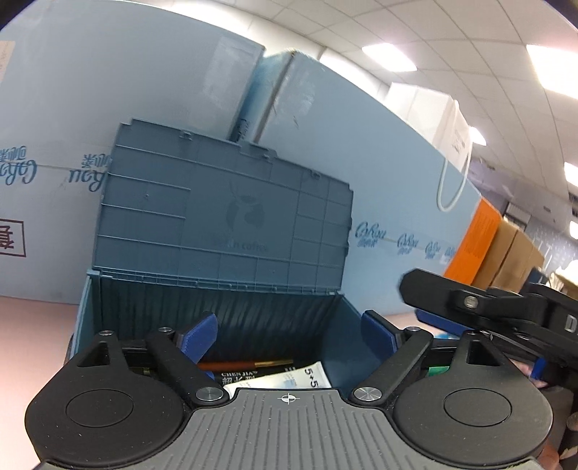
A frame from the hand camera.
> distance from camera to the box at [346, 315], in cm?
Approx. 23.0 cm
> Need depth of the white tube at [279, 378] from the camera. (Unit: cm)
Approx. 20.8 cm
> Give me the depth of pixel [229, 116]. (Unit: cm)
Approx. 19.3 cm
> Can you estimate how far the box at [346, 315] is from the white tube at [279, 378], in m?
Approx. 0.080 m
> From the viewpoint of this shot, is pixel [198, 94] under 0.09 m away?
No
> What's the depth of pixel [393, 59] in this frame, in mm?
Approx. 2732 mm
